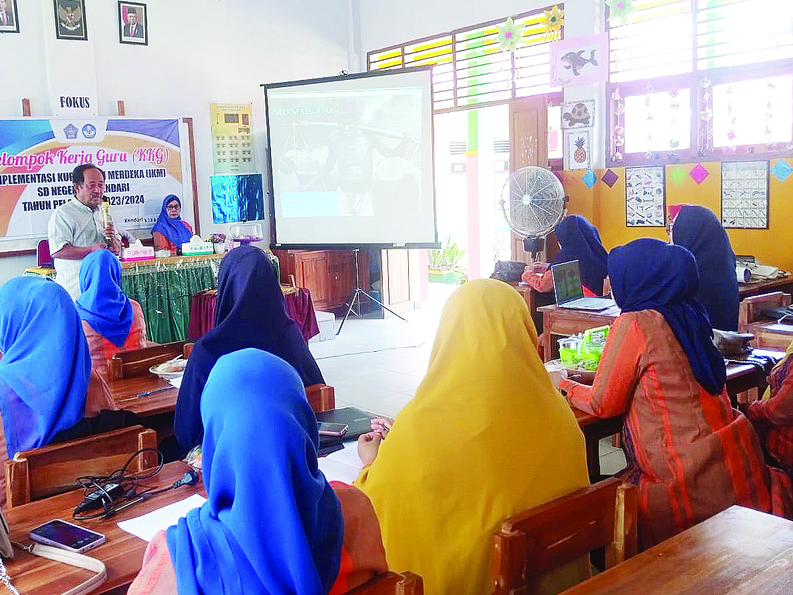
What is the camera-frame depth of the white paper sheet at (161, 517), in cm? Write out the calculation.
Edges: (122, 530), (205, 498)
True size across the view ≈ 20.7 cm
Apparent size = sqrt((205 - 122)^2 + (530 - 498)^2) = 89 px
Focal length ≈ 770 px
Depth = focal length * true size / apparent size = 770 * 20.7 / 89 = 179.1 cm
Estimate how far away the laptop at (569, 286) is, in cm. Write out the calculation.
Edges: (555, 302), (614, 302)
True size across the view ≈ 32.3 cm
Apparent size = 614 - 555 = 59 px
Depth = focal length * true size / apparent size = 770 * 32.3 / 59 = 421.5 cm
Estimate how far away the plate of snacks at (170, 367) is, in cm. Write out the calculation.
Edges: (151, 373), (187, 359)
True size across the view ≈ 16.5 cm
Apparent size = sqrt((187 - 151)^2 + (373 - 359)^2) = 39 px
Depth = focal length * true size / apparent size = 770 * 16.5 / 39 = 325.8 cm
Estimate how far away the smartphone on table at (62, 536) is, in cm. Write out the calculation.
Edges: (35, 528), (103, 543)
True size across the view ≈ 15.1 cm
Apparent size = sqrt((103 - 35)^2 + (543 - 528)^2) = 70 px
Depth = focal length * true size / apparent size = 770 * 15.1 / 70 = 166.1 cm
